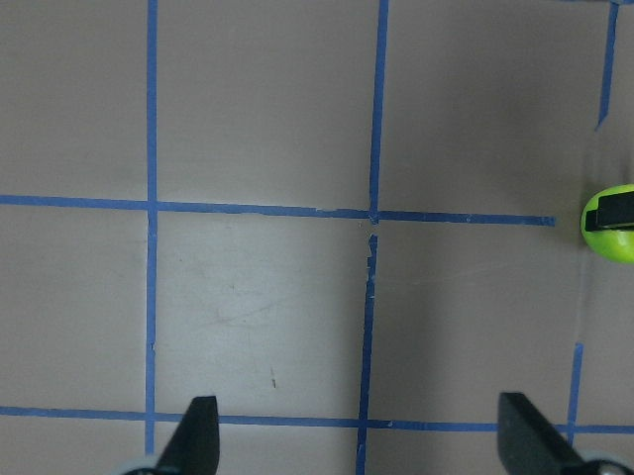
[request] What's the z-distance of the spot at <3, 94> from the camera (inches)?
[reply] Roughly 18.9 in.
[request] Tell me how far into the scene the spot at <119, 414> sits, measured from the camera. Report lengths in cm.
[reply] Roughly 51.7 cm.
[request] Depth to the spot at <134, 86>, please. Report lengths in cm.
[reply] Roughly 48.1 cm.
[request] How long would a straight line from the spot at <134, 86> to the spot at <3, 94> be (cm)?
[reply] Roughly 13.8 cm.
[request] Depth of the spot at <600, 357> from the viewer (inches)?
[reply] Roughly 20.4 in.
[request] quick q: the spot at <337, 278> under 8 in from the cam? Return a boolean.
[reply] False
